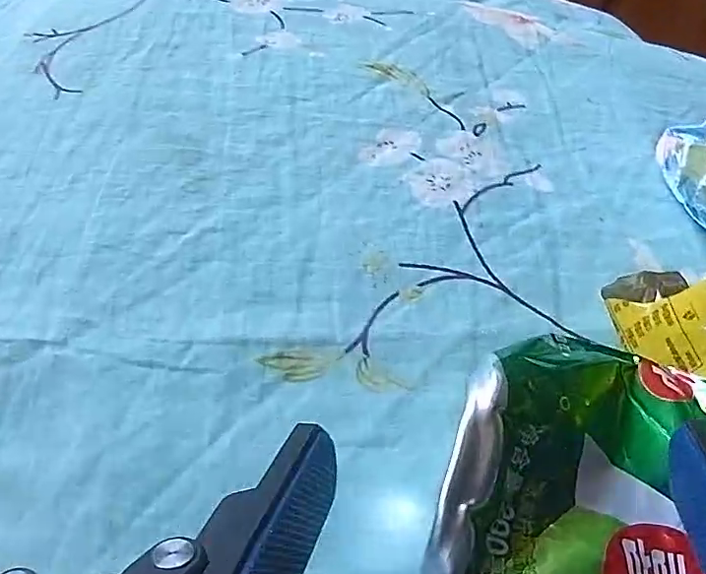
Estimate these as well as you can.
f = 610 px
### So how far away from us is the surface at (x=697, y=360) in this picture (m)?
0.15

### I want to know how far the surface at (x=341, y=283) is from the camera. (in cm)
19

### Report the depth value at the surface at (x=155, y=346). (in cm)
17

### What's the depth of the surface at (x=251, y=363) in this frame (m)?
0.17

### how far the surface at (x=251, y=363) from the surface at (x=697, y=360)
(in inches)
5

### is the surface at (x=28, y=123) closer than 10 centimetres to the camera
No.

